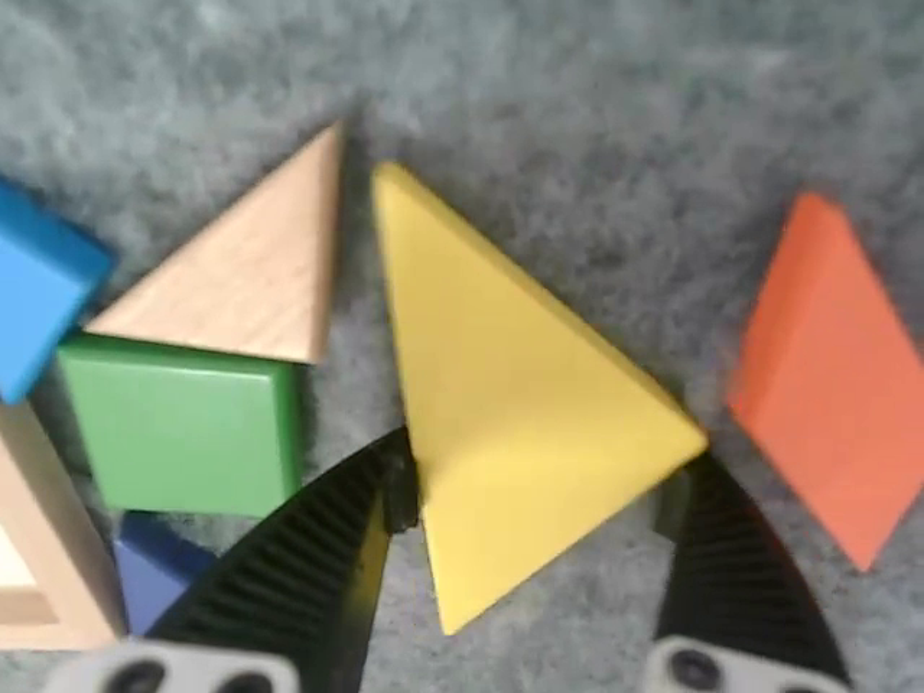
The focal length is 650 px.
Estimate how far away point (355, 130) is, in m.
0.09
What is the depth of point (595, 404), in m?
0.10
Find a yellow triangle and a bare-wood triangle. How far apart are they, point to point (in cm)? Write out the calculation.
Yellow triangle: pixel (507, 391), depth ≈ 10.0 cm
Bare-wood triangle: pixel (247, 282), depth ≈ 9.1 cm
Difference in the image plane ≈ 4.0 cm
Depth difference = 10.0 - 9.1 = 0.9 cm
Total distance = √(difference in the image plane² + depth difference²) = √(4.0² + 0.9²) = 4.1 cm
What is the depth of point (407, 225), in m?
0.09
